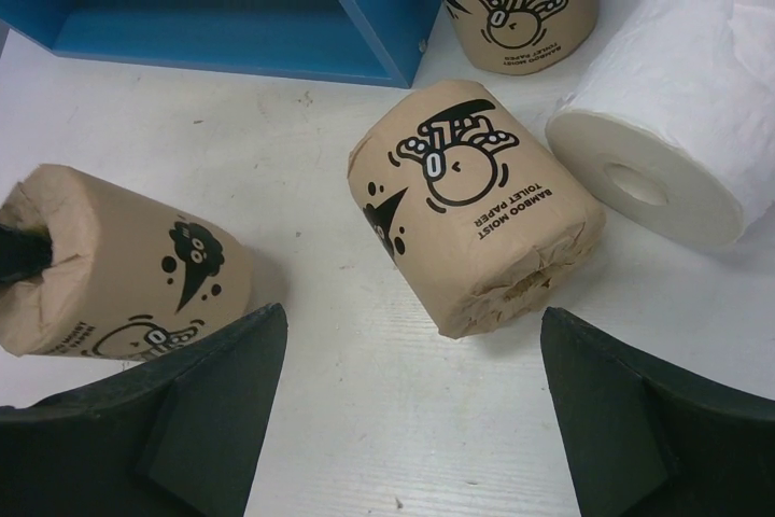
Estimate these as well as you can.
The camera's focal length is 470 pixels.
### Annotating this image, I draw a line starting at the gripper and ending at the white roll near (686, 128). Does it head left or right?
right

### An arrow in the image starts at the printed tan roll near (483, 215) and ends at the white roll near (686, 128). Ignoring vertical movement, which way does it point, right or left?
right

### Rejecting the object shown higher in the frame, which of the white roll near (686, 128) or the printed tan roll near (483, 215) would be chosen?
the printed tan roll

